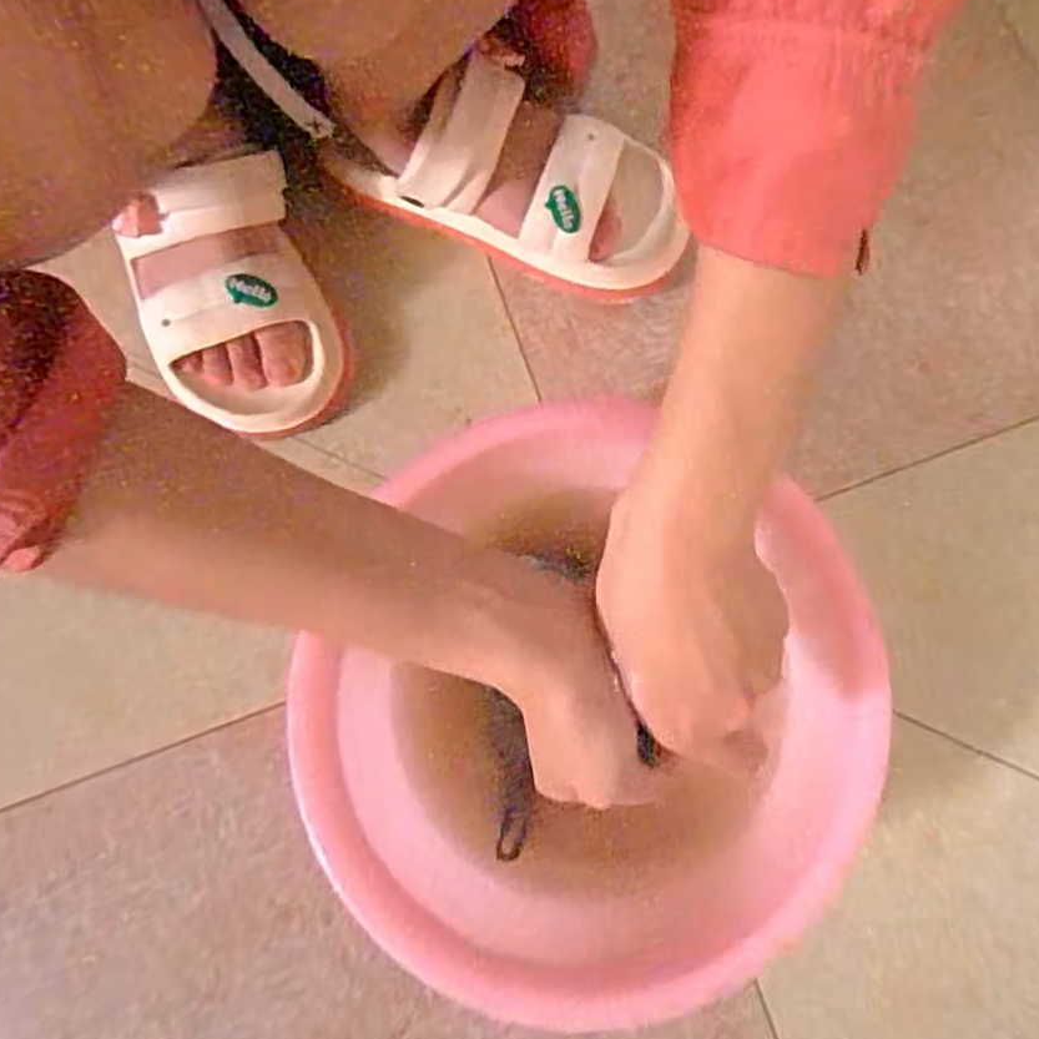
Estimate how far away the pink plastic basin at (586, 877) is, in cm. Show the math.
Endpoints: (586, 401), (586, 1035)
Real size ≈ 33.9 cm
Size in the image = 1035 - 401 = 634 px
Focal length ≈ 810 px
Depth = focal length * real size / size in the image = 810 * 33.9 / 634 = 43.3 cm
